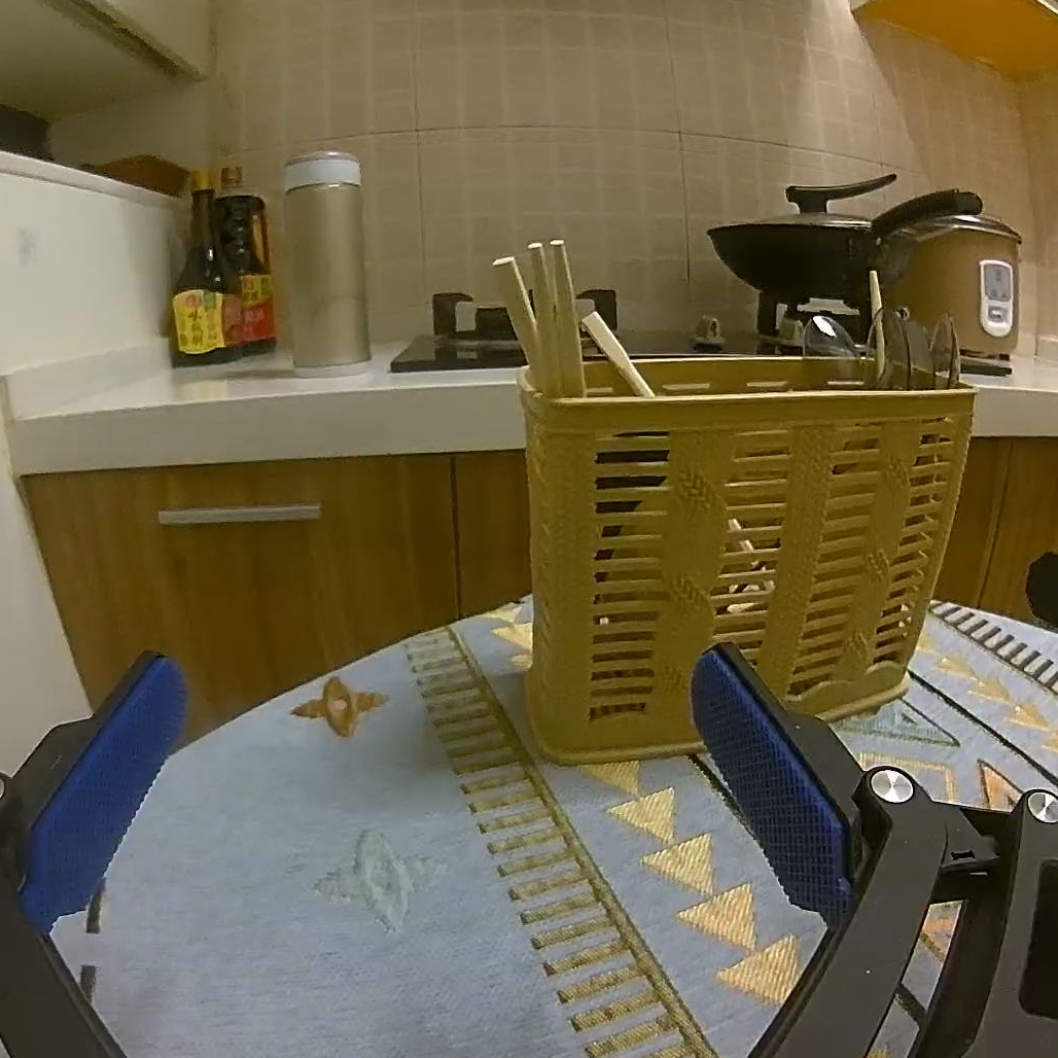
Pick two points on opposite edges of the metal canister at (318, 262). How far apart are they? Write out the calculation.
Real size ≈ 7.4 cm
Edge pixels: (282, 265), (365, 260)
Apparent size = √((365 − 282)² + (265 − 260)²) = 83 px
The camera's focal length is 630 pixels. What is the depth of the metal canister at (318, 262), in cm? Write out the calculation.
Distance from the camera = focal length × real size ÷ apparent size = 630 × 7.4 ÷ 83 = 56.2 cm
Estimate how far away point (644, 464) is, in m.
0.189
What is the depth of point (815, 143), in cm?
89.3
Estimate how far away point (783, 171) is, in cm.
91.5
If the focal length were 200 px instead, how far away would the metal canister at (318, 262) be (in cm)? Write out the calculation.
Distance from the camera = focal length × real size ÷ apparent size = 200 × 7.4 ÷ 83 = 17.8 cm
